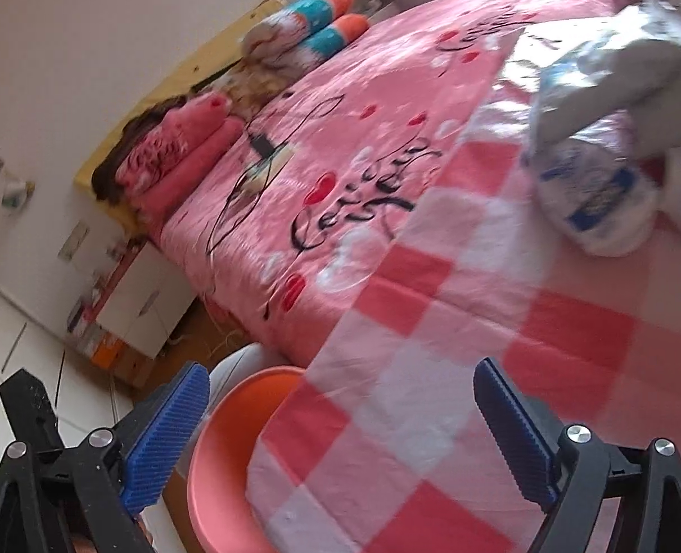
Input: Give the depth of point 199,522 relative to the camera. Roughly is fine. Answer in a sentence.
Output: Point 199,522 has a depth from the camera of 0.26 m.
Input: What depth would a depth sensor at the camera report for point 245,471? Roughly is fine. Answer in a sentence.
Output: From where the picture was taken, point 245,471 is about 0.37 m away.
Input: How far is point 116,276 from me, looking through this camera? Roughly is fine. Answer in a sentence.
Output: The camera sees point 116,276 at a depth of 1.56 m.
Input: point 535,427 vs point 485,354, which is further away
Answer in a sentence.
Output: Out of point 535,427 and point 485,354, the one further from the camera is point 485,354.
